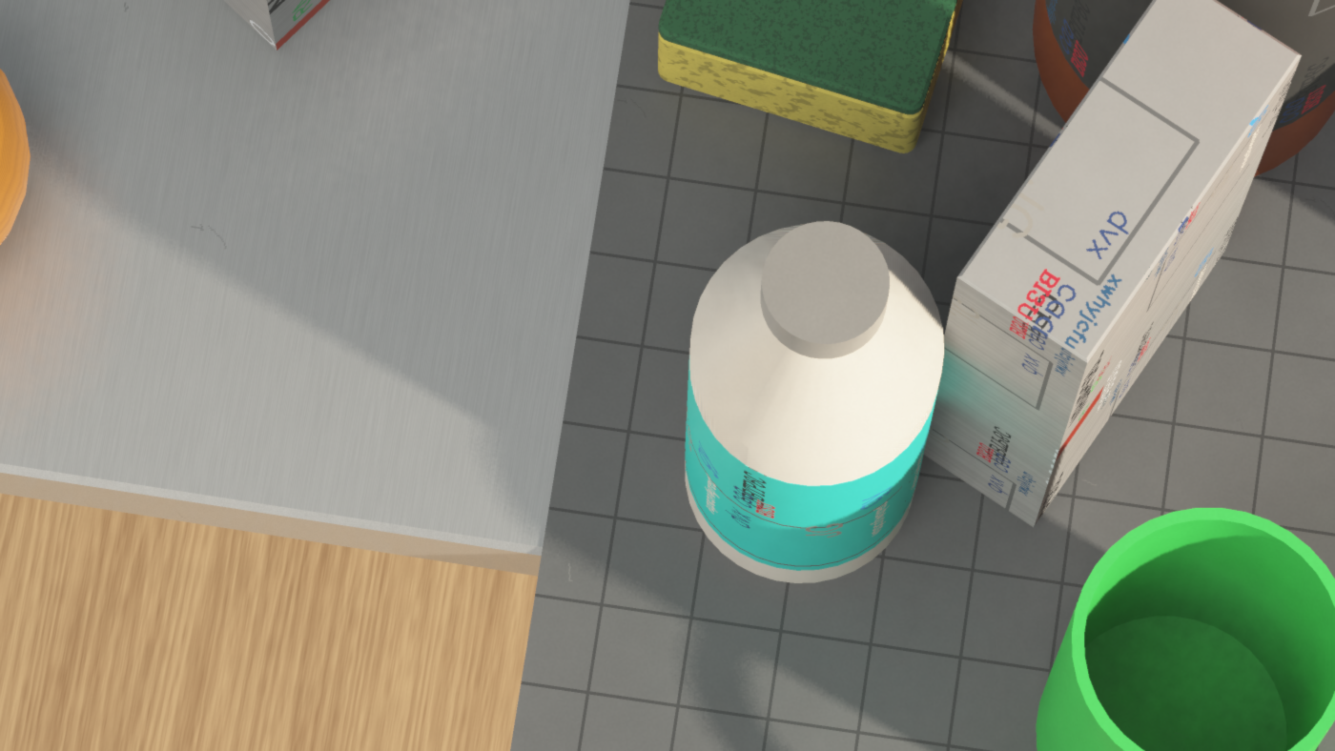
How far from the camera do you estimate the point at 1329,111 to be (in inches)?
54.58

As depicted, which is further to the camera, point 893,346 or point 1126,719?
point 1126,719

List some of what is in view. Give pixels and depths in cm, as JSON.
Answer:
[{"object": "box", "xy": [1103, 249], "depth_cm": 121.5}]

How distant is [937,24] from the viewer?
4.469 feet

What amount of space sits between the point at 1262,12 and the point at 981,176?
0.154 m

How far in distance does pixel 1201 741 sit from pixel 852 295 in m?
0.212

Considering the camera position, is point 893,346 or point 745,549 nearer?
point 893,346

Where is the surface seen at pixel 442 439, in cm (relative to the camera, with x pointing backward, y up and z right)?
(-137.4, -1.7, -6.0)

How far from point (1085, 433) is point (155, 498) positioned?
0.250 meters

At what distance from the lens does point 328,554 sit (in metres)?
2.138

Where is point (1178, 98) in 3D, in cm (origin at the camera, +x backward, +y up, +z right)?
(-122.5, 6.6, 12.2)

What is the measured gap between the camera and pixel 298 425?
1.374 metres

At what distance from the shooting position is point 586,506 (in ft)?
4.488

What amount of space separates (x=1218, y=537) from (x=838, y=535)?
10.3cm

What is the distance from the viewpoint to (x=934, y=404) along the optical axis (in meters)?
1.322

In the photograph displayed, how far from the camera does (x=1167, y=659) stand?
1.354 metres

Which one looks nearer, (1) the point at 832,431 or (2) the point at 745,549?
(1) the point at 832,431

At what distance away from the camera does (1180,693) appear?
135.2cm
